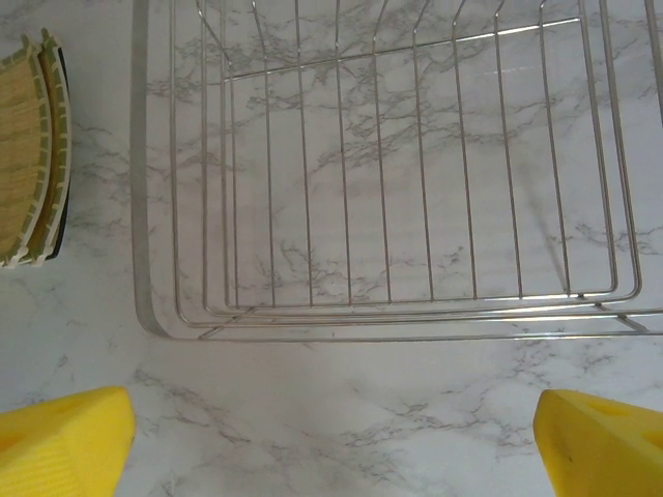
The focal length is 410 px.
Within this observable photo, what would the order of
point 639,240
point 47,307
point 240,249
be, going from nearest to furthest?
1. point 639,240
2. point 240,249
3. point 47,307

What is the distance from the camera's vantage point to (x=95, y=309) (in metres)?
0.385

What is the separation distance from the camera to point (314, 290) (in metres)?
0.338

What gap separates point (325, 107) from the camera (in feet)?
1.150

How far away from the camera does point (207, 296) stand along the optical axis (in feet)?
1.181

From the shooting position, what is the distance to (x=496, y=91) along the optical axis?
0.319 m

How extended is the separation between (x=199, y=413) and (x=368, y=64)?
0.333 meters

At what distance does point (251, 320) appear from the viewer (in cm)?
34.9

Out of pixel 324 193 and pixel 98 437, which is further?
pixel 324 193

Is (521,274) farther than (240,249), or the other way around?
(240,249)

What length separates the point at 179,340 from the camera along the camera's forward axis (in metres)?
0.362

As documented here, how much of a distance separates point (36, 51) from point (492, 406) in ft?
1.685

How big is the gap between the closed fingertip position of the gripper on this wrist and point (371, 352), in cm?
23.6

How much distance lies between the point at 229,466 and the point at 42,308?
0.796ft

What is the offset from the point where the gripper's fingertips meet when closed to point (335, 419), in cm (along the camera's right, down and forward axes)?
(0.3, 9.8, 23.1)

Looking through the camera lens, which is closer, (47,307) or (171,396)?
(171,396)

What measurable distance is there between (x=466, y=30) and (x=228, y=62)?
0.211 metres

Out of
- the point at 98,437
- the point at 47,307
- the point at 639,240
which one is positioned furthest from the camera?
the point at 47,307

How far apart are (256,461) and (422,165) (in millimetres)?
278

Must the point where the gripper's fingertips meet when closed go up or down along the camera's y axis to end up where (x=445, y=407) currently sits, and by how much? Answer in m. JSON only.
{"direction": "down", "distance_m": 0.082}

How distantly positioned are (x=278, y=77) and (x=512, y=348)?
0.298 meters

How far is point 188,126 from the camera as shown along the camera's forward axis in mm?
380

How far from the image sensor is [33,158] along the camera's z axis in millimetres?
391

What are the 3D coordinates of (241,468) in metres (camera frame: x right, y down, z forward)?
(-0.075, 0.181, 0.338)

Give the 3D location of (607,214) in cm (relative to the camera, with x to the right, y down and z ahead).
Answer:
(20.1, -2.7, 29.3)

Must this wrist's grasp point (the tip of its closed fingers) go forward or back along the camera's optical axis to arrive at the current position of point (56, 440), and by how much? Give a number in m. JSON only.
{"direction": "back", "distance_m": 0.024}

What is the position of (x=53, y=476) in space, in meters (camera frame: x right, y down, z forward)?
(-0.048, 0.039, 0.069)
